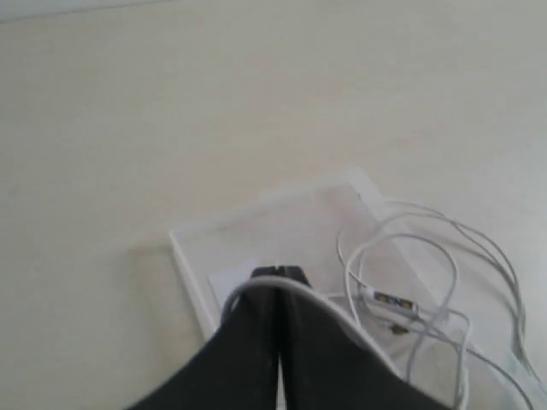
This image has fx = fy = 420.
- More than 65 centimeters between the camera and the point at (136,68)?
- no
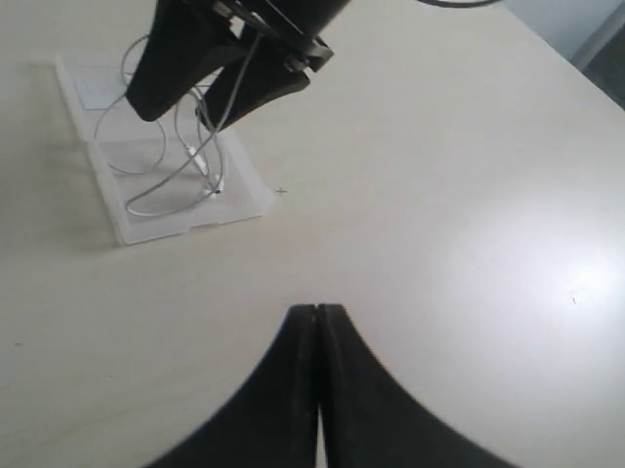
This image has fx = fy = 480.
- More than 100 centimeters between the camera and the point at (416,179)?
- no
